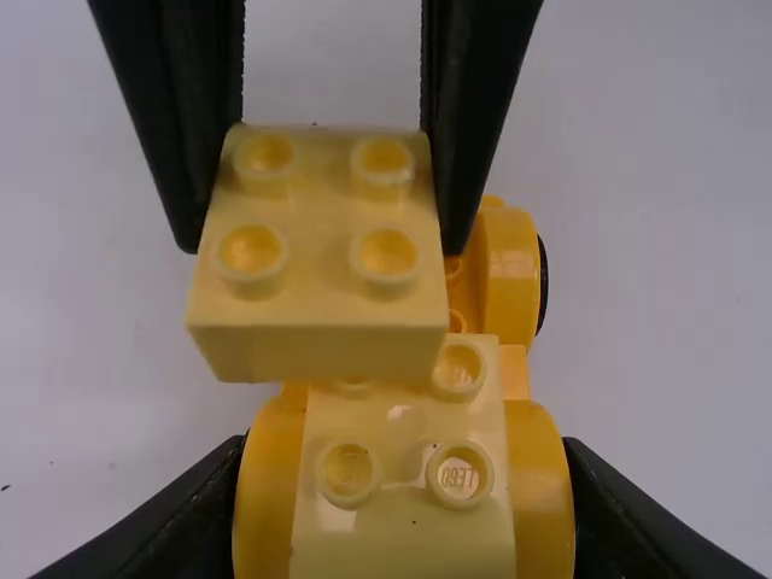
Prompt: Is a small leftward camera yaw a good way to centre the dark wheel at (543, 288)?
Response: no

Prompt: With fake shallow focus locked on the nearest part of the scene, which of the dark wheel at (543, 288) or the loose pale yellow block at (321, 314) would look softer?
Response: the dark wheel

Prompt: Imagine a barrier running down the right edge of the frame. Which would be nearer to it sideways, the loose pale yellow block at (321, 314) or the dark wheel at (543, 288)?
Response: the dark wheel

